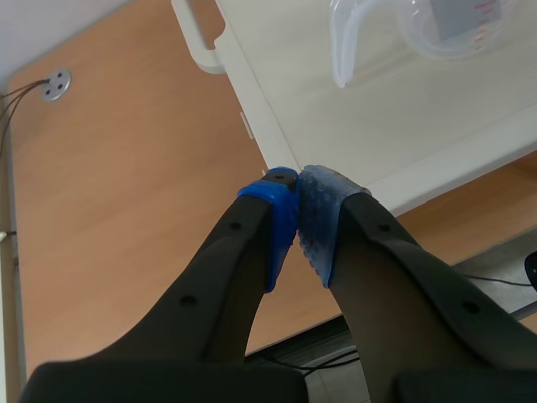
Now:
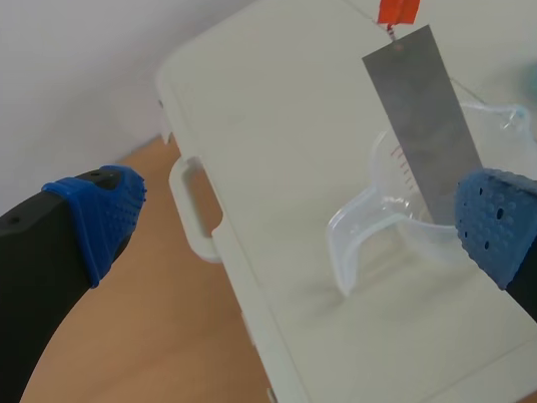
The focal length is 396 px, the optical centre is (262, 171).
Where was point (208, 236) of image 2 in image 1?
[211, 48]
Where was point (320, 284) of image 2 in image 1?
[317, 82]
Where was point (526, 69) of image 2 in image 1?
out of view
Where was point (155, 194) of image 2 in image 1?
[157, 42]
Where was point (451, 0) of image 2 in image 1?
out of view
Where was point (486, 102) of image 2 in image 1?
out of view
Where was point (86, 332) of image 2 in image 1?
[96, 167]
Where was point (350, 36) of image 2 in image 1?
out of view
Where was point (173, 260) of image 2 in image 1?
[176, 102]
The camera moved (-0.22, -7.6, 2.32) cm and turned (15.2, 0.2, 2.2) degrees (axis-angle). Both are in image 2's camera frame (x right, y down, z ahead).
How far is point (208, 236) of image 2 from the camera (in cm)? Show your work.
Match in image 1: (211, 48)
Lens distortion: small
With the camera's turn undone = (211, 48) rotated by (-15.2, -0.2, -2.2) degrees = (209, 159)
Parallax in y = 159 - 236 = -77 px
Pixels from centre = 159 - 171 = -12 px
Depth = (focal length × move down - pixels from centre × move ahead) / parallax = (396 × (-7.6) - (-12) × 2.32) / (-77) = (-3009.6 - (-27.84)) / (-77) = -2981.76 / (-77) = 38.7 cm
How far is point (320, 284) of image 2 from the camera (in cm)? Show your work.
Match in image 1: (317, 82)
Lens distortion: small
With the camera's turn undone = (317, 82) rotated by (-15.2, -0.2, -2.2) degrees = (313, 187)
Parallax in y = 187 - 284 = -97 px
Pixels from centre = 187 - 171 = 16 px
Depth = (focal length × move down - pixels from centre × move ahead) / parallax = (396 × (-7.6) - 16 × 2.32) / (-97) = (-3009.6 - 37.12) / (-97) = -3046.72 / (-97) = 31.4 cm
